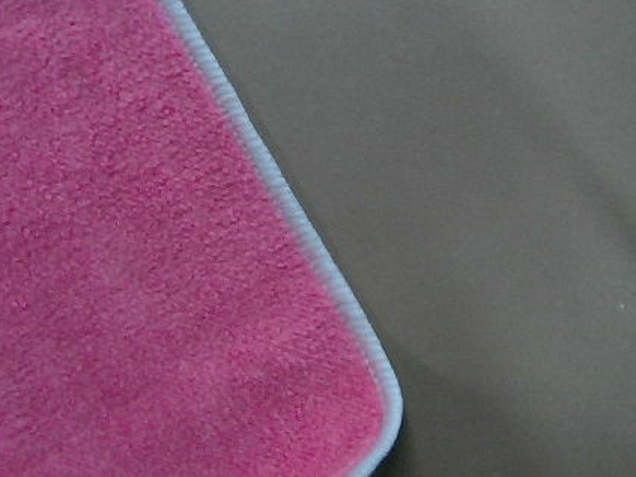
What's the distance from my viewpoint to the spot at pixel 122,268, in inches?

8.2 inches, roughly.

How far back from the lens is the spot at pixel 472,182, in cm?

19.9 centimeters or so.

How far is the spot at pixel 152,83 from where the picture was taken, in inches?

About 8.0 inches from the camera.

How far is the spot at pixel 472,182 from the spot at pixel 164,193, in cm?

My estimate is 9.0 centimeters.

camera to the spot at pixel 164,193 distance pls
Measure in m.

Estimated at 0.205 meters.

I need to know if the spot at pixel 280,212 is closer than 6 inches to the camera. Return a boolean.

False

